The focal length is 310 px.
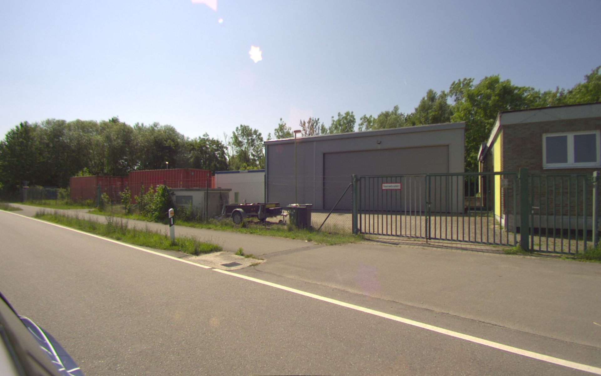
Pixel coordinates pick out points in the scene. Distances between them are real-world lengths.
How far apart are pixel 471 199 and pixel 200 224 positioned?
1072cm

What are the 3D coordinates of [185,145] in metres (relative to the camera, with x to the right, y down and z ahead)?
(-21.77, -7.97, 61.72)

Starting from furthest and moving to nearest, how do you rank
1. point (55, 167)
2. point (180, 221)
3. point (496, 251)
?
1. point (55, 167)
2. point (180, 221)
3. point (496, 251)

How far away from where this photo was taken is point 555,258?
6.58 metres

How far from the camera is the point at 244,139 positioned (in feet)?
222

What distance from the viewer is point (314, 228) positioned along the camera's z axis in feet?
35.0

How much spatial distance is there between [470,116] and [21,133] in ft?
224

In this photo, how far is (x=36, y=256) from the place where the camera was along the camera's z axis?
758 cm

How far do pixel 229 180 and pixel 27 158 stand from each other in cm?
4799

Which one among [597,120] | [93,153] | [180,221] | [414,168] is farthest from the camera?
[93,153]

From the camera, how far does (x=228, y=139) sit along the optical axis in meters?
66.7

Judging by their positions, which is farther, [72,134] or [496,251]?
[72,134]

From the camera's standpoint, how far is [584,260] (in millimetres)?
6315

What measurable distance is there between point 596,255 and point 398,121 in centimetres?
3915

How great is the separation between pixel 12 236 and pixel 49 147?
58289 millimetres

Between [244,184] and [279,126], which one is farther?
[279,126]

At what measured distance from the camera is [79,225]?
13.5m

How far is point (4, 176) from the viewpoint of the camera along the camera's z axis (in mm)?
60387

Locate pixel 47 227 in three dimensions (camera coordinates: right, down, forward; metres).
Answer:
(-11.41, 1.82, 14.35)

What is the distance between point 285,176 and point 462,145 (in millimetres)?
10336

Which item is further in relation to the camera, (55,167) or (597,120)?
(55,167)

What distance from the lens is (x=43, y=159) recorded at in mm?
60318

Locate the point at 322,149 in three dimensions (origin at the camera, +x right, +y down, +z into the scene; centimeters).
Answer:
(165, -224, 1923)
